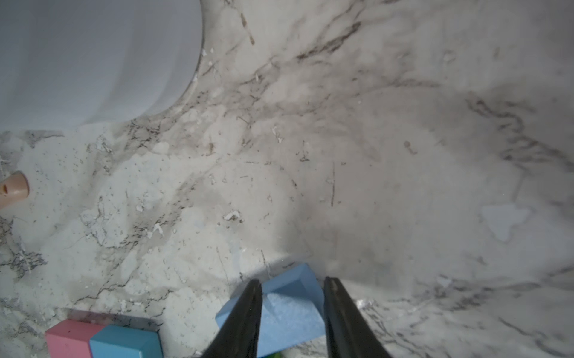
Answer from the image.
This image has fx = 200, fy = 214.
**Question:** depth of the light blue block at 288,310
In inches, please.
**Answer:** 3.8

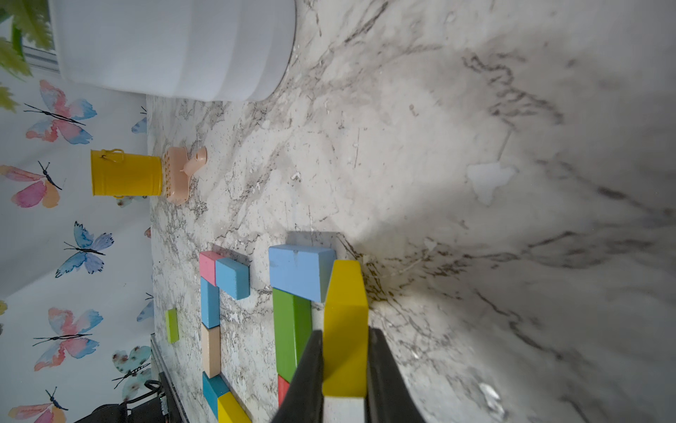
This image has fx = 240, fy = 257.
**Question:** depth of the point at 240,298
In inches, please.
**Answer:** 9.3

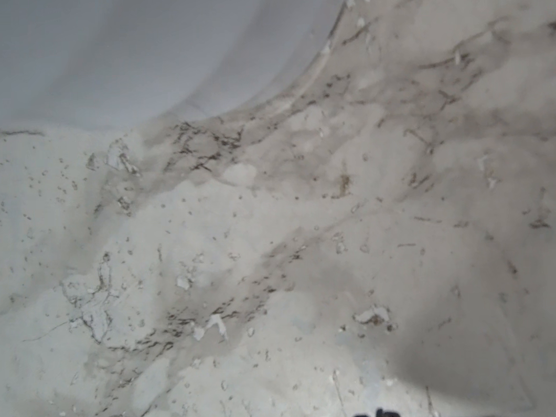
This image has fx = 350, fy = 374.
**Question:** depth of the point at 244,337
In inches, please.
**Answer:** 5.2

